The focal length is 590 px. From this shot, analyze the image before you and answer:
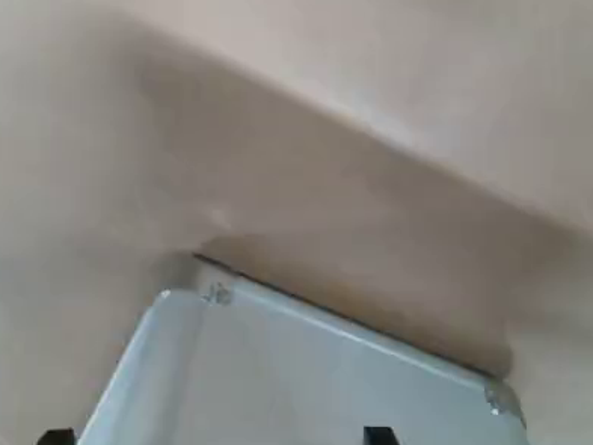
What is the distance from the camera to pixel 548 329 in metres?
0.24

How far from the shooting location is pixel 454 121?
18.0 cm

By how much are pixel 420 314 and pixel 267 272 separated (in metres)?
0.06

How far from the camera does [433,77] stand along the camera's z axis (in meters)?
0.17

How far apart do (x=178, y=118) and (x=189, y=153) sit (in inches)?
0.52

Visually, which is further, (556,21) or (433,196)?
(433,196)

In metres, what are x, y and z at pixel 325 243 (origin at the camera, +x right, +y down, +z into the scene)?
(0.010, 0.008, 0.216)

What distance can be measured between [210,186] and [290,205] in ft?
0.09

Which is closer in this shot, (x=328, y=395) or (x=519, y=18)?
(x=519, y=18)

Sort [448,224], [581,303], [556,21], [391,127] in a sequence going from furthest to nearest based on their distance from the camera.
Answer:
[581,303]
[448,224]
[391,127]
[556,21]

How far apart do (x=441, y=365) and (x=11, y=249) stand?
7.12 inches

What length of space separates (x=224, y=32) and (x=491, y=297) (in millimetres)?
140

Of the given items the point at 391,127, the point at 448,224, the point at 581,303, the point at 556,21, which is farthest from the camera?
the point at 581,303

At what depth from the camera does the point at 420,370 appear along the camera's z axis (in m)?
0.23

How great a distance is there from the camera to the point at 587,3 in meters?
0.16

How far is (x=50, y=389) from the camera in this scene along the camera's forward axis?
11.56 inches

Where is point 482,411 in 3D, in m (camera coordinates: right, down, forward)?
(0.072, 0.074, 0.231)

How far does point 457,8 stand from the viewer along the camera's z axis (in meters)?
0.16

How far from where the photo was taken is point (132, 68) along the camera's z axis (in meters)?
0.18

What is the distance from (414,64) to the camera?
0.557 ft

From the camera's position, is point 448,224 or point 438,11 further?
point 448,224

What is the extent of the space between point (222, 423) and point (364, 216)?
84 millimetres

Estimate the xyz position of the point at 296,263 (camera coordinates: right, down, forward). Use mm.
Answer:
(0, 16, 223)
